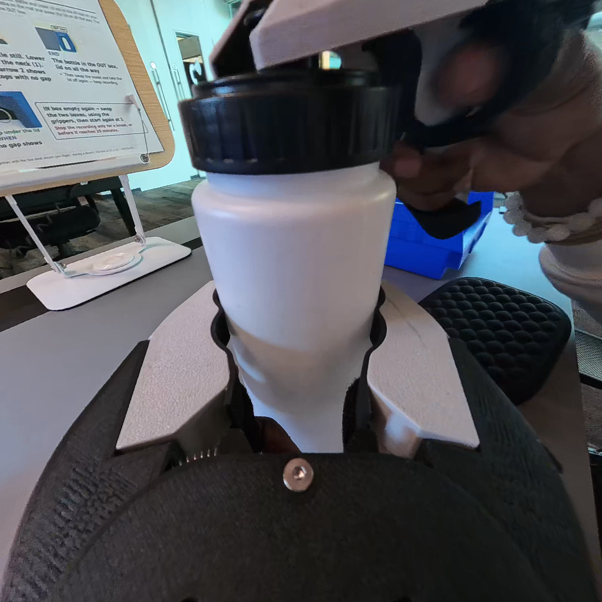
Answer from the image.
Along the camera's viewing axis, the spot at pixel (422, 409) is 0.065 m out.
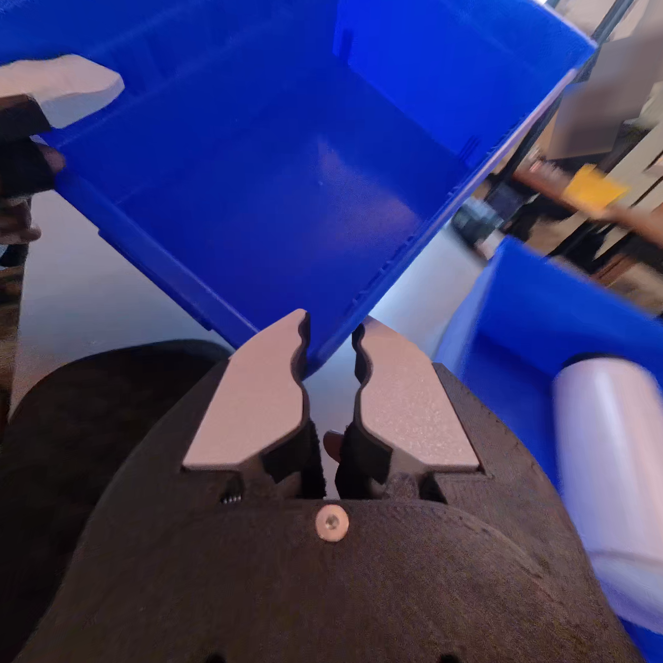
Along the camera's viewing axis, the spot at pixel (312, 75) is 0.265 m out.
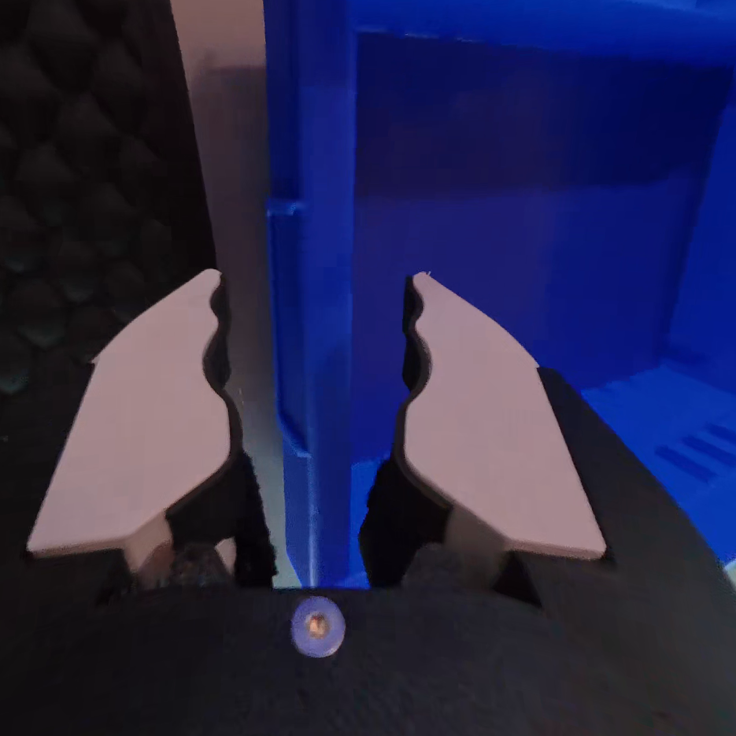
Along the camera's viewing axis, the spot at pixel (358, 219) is 0.178 m out.
